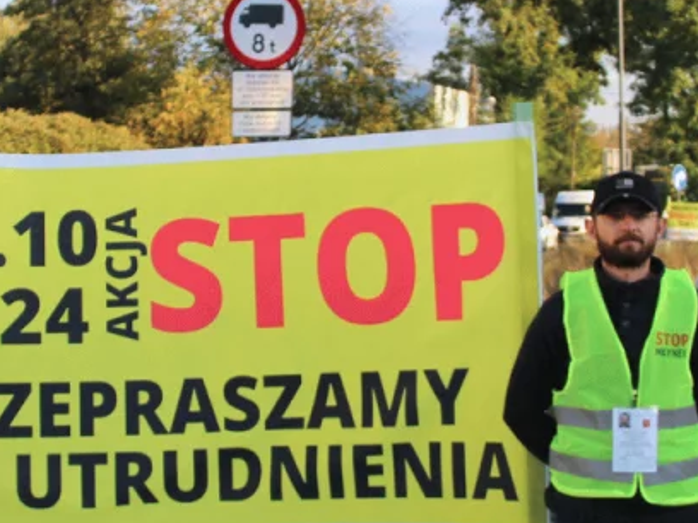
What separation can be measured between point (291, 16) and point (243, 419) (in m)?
8.40

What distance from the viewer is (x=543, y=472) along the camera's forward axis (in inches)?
200

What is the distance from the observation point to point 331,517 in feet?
16.6

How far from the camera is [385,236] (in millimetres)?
5234

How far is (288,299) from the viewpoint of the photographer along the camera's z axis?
5208 millimetres

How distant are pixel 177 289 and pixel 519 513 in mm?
1252

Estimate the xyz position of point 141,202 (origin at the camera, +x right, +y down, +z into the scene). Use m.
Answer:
(-0.65, -0.18, 5.33)

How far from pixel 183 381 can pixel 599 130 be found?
54.8 metres

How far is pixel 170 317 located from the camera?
17.1 ft

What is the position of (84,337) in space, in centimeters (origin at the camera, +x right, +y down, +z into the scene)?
(-81, 23, 520)

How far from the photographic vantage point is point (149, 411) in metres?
5.14

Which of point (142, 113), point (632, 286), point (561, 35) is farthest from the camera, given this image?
point (561, 35)

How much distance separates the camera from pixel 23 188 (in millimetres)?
5338

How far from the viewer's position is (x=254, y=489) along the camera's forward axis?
509cm

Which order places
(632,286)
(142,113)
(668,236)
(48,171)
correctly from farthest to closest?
(142,113)
(668,236)
(48,171)
(632,286)

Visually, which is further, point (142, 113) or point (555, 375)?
point (142, 113)

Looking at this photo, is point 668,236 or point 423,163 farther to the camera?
point 668,236

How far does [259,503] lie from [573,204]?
5185cm

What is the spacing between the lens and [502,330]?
5144 millimetres

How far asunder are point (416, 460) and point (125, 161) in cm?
132

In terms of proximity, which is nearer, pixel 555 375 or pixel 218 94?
pixel 555 375

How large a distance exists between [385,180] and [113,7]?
5545cm

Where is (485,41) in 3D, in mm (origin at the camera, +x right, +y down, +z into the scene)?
(4223, -6808, 53177)
